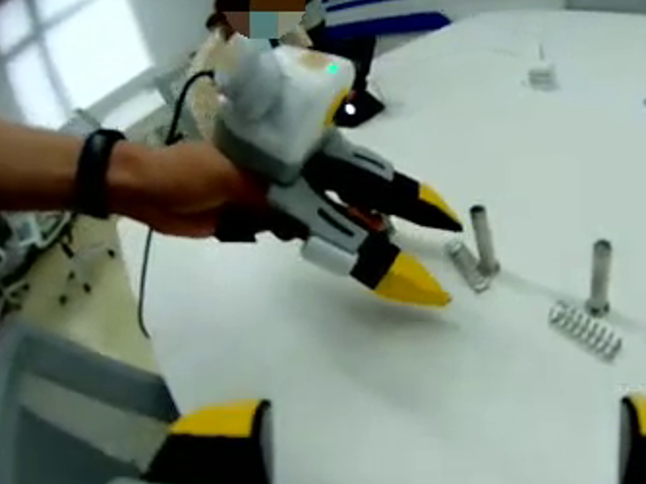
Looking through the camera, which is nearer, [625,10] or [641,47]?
[641,47]

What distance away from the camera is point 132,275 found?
1.726 ft

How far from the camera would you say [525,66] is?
1.899ft

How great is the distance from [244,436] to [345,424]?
0.569ft

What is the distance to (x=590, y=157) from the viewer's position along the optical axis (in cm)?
33.2

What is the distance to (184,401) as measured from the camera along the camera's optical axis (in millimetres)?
311

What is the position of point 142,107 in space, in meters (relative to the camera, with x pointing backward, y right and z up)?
(-2.257, -1.172, 0.771)

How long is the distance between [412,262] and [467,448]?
11.6cm

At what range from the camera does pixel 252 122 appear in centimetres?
21.8

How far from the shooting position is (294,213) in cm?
23.6

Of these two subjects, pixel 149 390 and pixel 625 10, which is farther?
pixel 625 10

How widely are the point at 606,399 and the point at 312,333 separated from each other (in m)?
0.213

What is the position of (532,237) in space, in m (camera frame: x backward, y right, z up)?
(-0.290, 0.164, 0.002)

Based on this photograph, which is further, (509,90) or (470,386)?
(509,90)

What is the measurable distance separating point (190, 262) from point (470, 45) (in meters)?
0.720

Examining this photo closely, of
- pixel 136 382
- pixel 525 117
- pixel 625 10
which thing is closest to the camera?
pixel 136 382

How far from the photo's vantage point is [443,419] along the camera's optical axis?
21.4 cm

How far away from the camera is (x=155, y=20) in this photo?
363.4cm

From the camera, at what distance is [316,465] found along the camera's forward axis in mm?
225

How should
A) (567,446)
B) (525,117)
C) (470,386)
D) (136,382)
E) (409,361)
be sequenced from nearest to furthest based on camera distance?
(567,446) → (470,386) → (409,361) → (136,382) → (525,117)

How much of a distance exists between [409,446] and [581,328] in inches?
5.08

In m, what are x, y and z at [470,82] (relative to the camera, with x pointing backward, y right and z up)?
(-0.596, 0.232, 0.263)

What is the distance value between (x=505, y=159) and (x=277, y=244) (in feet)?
0.843
